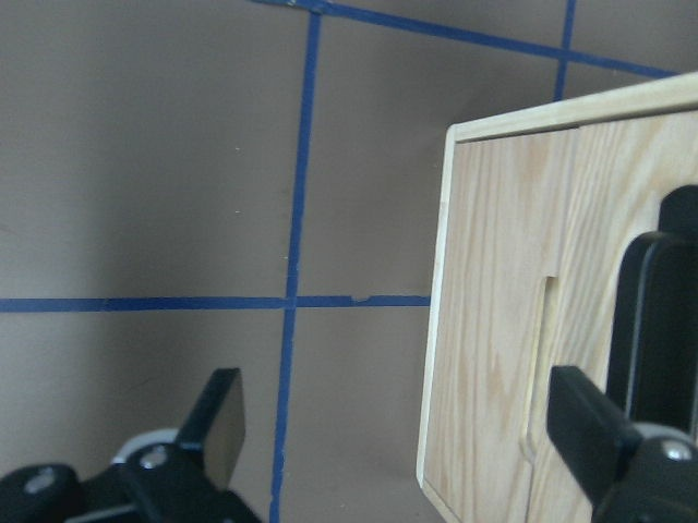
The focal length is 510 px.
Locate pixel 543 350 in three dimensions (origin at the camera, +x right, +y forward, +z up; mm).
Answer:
(116, 317, -56)

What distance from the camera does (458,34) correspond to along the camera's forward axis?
424mm

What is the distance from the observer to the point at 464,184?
41.0cm

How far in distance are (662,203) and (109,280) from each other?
13.72 inches

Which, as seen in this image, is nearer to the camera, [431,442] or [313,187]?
[313,187]

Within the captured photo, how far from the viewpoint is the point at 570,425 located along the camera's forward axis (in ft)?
0.424

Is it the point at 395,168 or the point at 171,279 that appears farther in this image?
the point at 395,168

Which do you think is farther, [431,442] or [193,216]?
[431,442]

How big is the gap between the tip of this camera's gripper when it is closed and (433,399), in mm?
308

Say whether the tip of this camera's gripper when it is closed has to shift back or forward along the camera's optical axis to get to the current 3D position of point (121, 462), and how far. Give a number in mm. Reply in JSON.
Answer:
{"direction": "back", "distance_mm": 60}

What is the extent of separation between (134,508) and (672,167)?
0.250 m

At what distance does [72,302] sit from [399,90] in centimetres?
29.5

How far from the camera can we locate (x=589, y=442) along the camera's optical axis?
0.119m

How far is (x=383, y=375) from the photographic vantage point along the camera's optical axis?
0.452 m

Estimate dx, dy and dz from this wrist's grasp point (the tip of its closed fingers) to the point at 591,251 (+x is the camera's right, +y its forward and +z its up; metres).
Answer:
(0.115, 0.118, 0.043)

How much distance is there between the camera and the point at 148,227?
0.370 m

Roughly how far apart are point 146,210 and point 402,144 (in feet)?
0.678

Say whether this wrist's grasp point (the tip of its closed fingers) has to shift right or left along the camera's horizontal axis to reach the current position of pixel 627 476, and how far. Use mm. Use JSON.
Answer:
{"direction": "right", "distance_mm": 38}

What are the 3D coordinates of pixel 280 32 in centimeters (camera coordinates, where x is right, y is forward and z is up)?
(-5.7, 37.8, 16.9)

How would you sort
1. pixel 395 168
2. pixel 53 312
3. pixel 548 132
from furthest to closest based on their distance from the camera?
pixel 395 168, pixel 53 312, pixel 548 132

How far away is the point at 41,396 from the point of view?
0.365 m

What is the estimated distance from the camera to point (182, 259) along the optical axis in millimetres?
382

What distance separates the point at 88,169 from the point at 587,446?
1.150 feet

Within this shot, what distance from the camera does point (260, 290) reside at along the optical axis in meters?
0.404

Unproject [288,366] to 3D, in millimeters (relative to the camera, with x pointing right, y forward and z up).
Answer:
(-57, 422, -89)

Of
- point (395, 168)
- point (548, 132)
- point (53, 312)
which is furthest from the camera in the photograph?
point (395, 168)

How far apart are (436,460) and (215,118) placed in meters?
0.333
